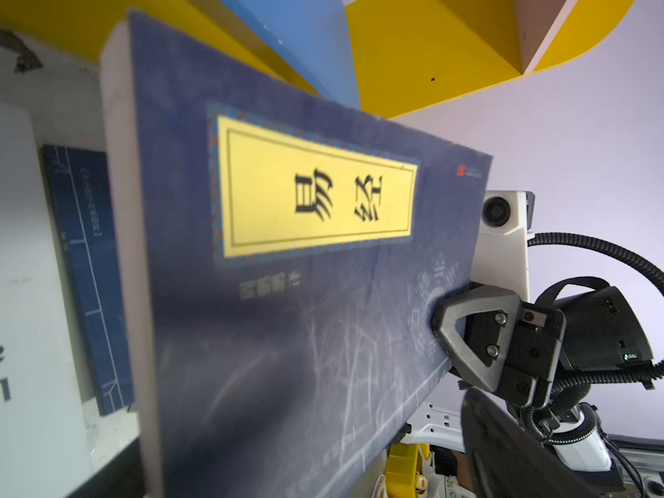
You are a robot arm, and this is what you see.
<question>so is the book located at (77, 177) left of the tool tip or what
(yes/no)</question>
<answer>Yes.</answer>
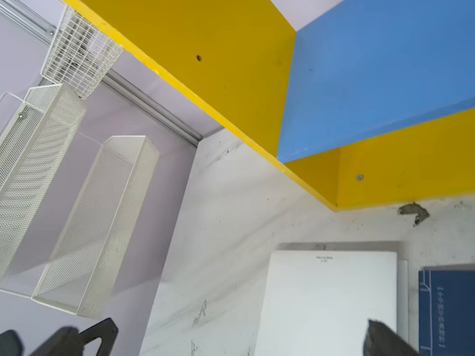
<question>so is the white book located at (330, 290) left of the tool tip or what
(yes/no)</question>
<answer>No.</answer>
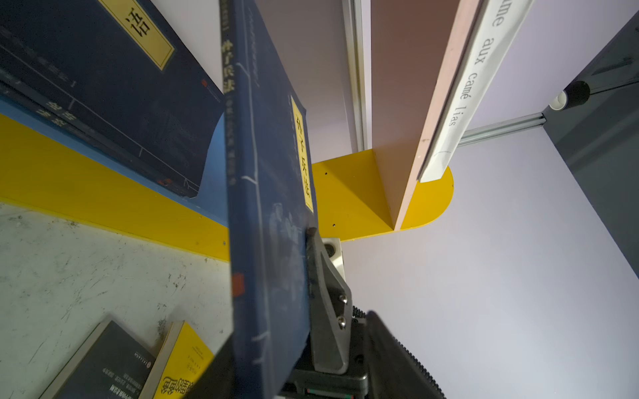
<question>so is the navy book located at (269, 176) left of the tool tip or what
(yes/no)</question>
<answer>Yes.</answer>
